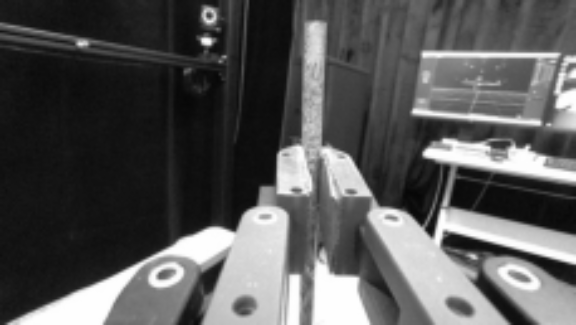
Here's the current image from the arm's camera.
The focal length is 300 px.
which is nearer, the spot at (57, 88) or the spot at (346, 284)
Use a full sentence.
Comparing the spot at (57, 88) with the spot at (346, 284), the nearer to the camera is the spot at (346, 284).
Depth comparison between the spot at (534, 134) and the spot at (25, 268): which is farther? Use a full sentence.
Of the pair the spot at (534, 134) and the spot at (25, 268), the one farther out is the spot at (534, 134).
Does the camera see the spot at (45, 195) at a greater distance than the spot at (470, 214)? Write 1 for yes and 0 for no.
0
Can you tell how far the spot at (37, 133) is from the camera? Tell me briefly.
The depth of the spot at (37, 133) is 94.5 cm.
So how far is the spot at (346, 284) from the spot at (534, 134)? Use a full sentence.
The actual distance between the spot at (346, 284) and the spot at (534, 134) is close to 162.6 cm.
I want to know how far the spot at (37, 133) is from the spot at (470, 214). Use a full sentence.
The segment joining the spot at (37, 133) and the spot at (470, 214) has a length of 201.2 cm.
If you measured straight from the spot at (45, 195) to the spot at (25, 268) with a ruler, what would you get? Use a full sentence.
The Euclidean distance from the spot at (45, 195) to the spot at (25, 268) measures 25.6 cm.
